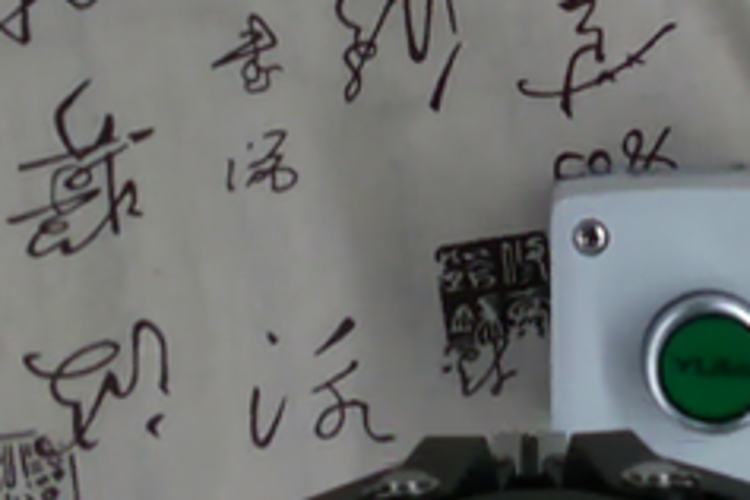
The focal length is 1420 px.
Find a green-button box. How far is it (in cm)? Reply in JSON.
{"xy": [713, 375], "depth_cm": 30.7}
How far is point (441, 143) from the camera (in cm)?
39.0
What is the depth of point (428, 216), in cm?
39.1
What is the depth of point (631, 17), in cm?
38.7
